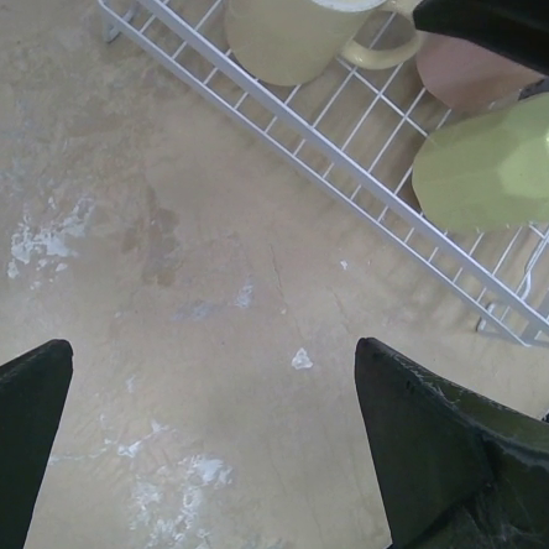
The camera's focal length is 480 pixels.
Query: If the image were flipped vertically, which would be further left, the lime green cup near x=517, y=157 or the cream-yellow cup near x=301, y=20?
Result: the cream-yellow cup
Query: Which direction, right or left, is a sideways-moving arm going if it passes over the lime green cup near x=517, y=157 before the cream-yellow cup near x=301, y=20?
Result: left
